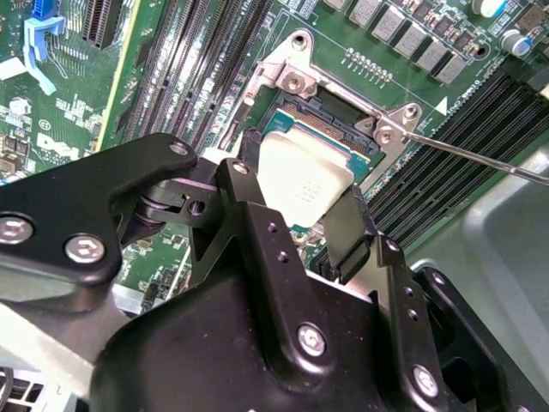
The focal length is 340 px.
What's the distance from my viewpoint to the point at (x=372, y=398)? I need it in mm. Roughly is fine. Answer in a sentence. -> The range from the camera to the point at (x=372, y=398) is 68 mm.
Tell me whether the point at (x=318, y=225) is closer to the camera than the cpu seen at (x=301, y=176). -> No
please estimate depth for the point at (x=497, y=109)
I need it in mm. Roughly is fine. Answer in a sentence. -> Looking through the camera, the point at (x=497, y=109) is about 139 mm away.
Let me check the distance from the cpu seen at (x=301, y=176) to the point at (x=341, y=228). I need it in mm. Roughly is fine. Answer in a sentence. -> The estimated distance from the point at (x=341, y=228) to the cpu seen at (x=301, y=176) is 29 mm.
How far are the point at (x=407, y=366) and the point at (x=497, y=109) from each other? I need it in mm. Roughly is fine. Answer in a sentence. -> Between the point at (x=407, y=366) and the point at (x=497, y=109), the distance is 119 mm.
Does the camera see the point at (x=407, y=366) at a greater distance than the point at (x=341, y=228)? -> No
